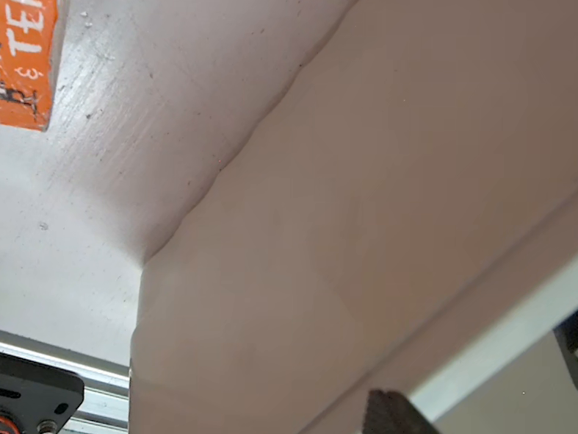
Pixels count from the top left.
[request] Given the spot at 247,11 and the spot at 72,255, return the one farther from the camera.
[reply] I'd go with the spot at 72,255.
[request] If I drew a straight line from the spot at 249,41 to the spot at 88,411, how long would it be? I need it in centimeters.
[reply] I get 24.8 centimeters.
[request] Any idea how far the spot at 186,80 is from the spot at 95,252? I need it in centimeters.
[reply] Straight line: 10.0 centimeters.
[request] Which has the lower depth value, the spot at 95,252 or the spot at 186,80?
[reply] The spot at 186,80 is closer to the camera.
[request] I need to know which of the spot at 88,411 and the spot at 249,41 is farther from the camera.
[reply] My answer is the spot at 88,411.
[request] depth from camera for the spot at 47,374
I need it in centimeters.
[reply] The camera is 28.1 centimeters from the spot at 47,374.
